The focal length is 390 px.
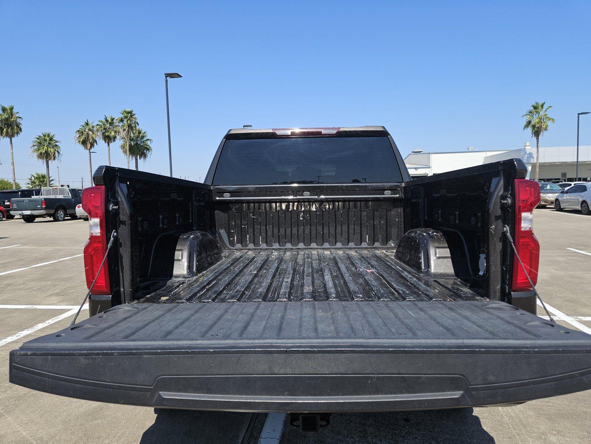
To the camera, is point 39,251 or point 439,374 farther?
point 39,251

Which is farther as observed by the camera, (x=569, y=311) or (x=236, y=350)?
(x=569, y=311)

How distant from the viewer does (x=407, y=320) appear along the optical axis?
1971 mm

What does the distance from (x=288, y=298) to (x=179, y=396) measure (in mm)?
1053

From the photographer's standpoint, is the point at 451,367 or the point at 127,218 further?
the point at 127,218

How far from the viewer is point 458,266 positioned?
292 centimetres

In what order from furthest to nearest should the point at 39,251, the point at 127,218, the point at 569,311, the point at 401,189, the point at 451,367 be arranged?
the point at 39,251, the point at 569,311, the point at 401,189, the point at 127,218, the point at 451,367

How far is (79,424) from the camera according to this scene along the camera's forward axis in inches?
114

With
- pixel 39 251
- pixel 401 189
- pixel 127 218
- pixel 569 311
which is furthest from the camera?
pixel 39 251

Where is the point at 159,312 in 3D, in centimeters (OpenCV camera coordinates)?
(-77, 51, 222)

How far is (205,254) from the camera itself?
11.3 feet

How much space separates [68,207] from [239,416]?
25.8 metres

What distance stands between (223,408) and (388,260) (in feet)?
7.66

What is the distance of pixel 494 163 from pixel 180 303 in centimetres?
207

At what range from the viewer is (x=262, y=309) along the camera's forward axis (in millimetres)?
2246

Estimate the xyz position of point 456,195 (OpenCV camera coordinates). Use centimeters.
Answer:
(117, -19, 287)

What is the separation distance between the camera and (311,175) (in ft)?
13.9

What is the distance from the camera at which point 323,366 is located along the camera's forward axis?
160 centimetres

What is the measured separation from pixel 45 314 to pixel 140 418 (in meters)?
3.45

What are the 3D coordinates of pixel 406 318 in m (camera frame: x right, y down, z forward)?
(0.56, 0.49, 2.00)

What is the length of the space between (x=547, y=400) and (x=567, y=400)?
0.14 meters

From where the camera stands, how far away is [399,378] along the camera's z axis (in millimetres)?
1602

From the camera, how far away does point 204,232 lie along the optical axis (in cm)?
364
